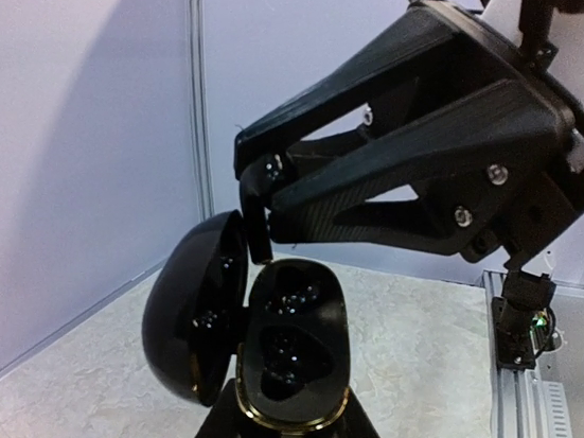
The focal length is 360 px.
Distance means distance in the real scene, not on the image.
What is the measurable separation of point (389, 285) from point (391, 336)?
6.38 inches

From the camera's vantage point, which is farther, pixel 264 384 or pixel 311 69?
pixel 311 69

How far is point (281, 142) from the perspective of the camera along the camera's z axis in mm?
93

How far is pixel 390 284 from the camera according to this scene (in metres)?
0.73

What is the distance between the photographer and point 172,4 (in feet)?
2.39

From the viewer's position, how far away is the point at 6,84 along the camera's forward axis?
42.1cm

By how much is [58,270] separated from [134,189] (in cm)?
24.9

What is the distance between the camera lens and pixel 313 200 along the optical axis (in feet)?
0.26

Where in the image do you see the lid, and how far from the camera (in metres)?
(192, 325), 0.066 metres

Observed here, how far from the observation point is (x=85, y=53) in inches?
21.63

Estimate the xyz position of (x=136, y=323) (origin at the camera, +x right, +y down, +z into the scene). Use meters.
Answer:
(-0.285, 0.194, 0.604)

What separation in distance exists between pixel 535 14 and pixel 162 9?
2.758 ft

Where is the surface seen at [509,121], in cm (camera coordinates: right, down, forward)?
(5.4, -2.4, 7.7)

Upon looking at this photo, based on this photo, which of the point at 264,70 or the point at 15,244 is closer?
the point at 15,244

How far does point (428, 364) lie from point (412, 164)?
0.53 metres

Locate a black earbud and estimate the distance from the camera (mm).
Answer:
[259,225], 94 mm

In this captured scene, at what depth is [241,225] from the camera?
3.66 inches

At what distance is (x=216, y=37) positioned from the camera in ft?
2.65

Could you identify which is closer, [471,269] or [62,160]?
[62,160]

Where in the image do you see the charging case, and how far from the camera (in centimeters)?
(294, 353), 7.0 centimeters
